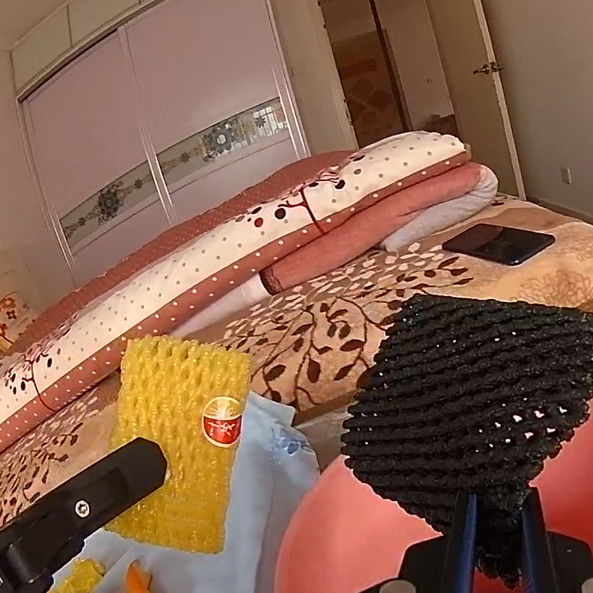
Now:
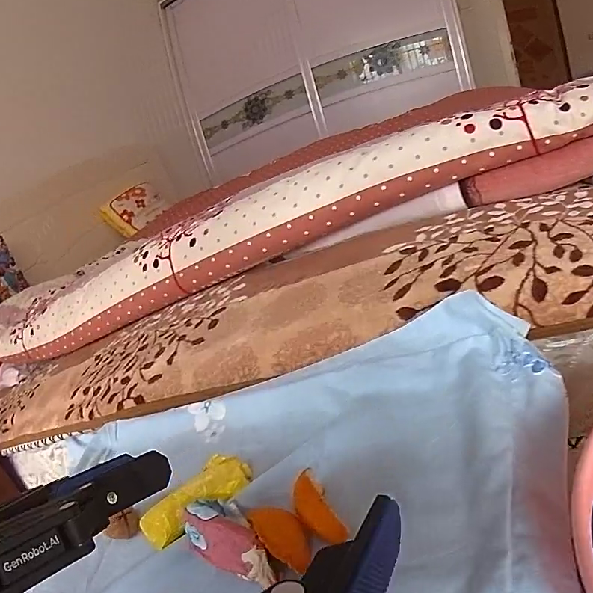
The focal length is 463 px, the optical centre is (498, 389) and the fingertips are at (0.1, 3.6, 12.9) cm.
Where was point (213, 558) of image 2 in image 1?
out of view
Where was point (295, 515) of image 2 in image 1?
out of view
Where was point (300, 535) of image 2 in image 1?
out of view
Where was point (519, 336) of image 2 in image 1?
[278, 423]
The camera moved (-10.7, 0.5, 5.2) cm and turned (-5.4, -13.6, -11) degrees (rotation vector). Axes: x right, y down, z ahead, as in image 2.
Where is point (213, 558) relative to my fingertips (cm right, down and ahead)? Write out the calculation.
Same point in image 1: out of view, so can't triangulate
Depth by eye ≈ 22.6 cm
Right of the camera ≈ -17.2 cm
Down from the camera ≈ 10.2 cm
From the fingertips = (right, down, depth) - fingertips = (-17.2, 10.2, 22.6) - (0.1, 3.6, 12.9) = (-17.3, 6.6, 9.7) cm
Would the fingertips close on that exact spot? no
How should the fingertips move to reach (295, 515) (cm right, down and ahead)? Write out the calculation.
Same point in image 1: out of view, so can't triangulate
Depth by eye ≈ 24.3 cm
Right of the camera ≈ -11.8 cm
Down from the camera ≈ 7.3 cm
From the fingertips = (right, down, depth) - fingertips = (-11.8, 7.3, 24.3) - (0.1, 3.6, 12.9) = (-11.9, 3.7, 11.4) cm
Would the fingertips close on that exact spot? no
